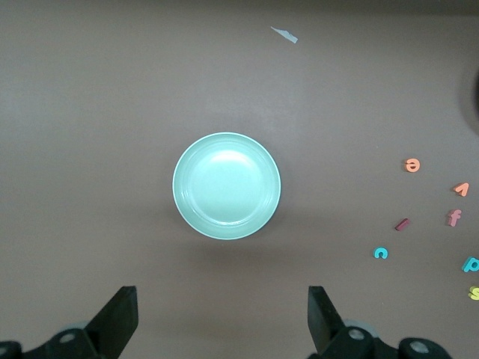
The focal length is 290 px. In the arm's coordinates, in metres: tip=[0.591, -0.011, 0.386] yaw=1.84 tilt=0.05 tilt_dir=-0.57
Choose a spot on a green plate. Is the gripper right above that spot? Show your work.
Green plate: pixel (226, 186)
Going straight down, the gripper lands at: (243, 191)
Offset right in the picture ≈ -0.033 m
Offset up in the picture ≈ 0.009 m
Picture right, in the arm's axes = (cos(yaw), sin(yaw)) = (cos(1.84), sin(1.84)) = (-0.266, 0.964)
Picture up, in the arm's axes = (-sin(yaw), cos(yaw)) = (-0.964, -0.266)
Move = offset right × picture right + offset up × picture up = -0.033 × (-0.266, 0.964) + 0.009 × (-0.964, -0.266) = (0.000, -0.034) m
Goal = tip + move = (0.591, -0.011) + (0.000, -0.034) = (0.591, -0.045) m
Distance to move = √(0.000² + (-0.034)²) = 0.034 m
Lined up (within 0.02 m)? 0.034 ≥ 0.02, so no
